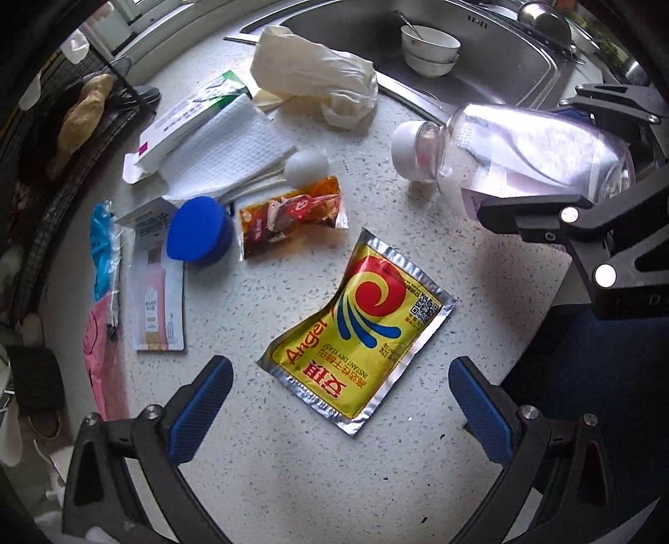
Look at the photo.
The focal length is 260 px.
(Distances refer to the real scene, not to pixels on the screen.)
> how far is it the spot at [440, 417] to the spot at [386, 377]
about 44 mm
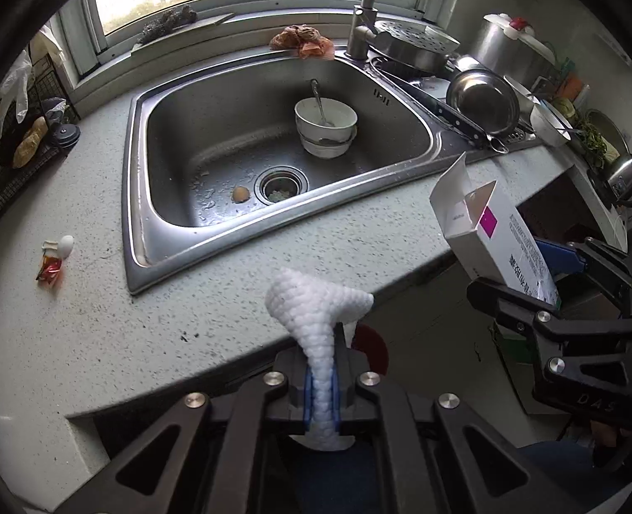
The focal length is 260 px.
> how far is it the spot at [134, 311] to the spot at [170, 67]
about 486 mm
